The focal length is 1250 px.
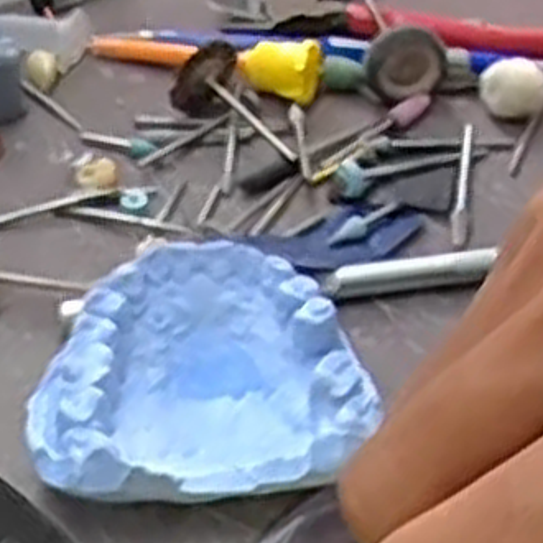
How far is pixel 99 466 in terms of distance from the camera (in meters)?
0.247

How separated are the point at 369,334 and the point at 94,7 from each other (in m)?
0.163

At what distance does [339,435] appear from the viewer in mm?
249

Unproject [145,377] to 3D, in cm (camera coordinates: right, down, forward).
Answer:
(-2.7, 2.3, 27.2)

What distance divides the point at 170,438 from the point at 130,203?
0.277ft

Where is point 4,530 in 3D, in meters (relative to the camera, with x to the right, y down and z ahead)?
(-0.040, 0.038, 0.190)

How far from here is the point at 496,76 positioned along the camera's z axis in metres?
0.360

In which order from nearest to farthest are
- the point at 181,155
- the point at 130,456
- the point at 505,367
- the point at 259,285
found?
the point at 505,367 → the point at 130,456 → the point at 259,285 → the point at 181,155

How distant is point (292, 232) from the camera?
0.326 meters

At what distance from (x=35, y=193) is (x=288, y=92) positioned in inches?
3.17

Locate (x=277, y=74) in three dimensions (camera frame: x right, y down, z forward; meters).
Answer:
(0.002, -0.057, 0.359)

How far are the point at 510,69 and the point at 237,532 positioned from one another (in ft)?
0.542

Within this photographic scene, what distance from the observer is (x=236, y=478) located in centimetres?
25.4

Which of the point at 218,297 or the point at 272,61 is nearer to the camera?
the point at 218,297

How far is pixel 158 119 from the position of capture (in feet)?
1.167

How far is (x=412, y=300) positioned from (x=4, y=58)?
130 millimetres

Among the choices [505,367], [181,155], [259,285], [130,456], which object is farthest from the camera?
[181,155]

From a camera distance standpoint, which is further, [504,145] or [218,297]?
[504,145]

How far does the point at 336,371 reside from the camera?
255mm

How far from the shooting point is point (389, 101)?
0.366 m

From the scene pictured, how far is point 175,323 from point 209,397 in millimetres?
18

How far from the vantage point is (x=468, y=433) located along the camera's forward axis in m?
0.176

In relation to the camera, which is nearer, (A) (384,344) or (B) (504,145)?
(A) (384,344)
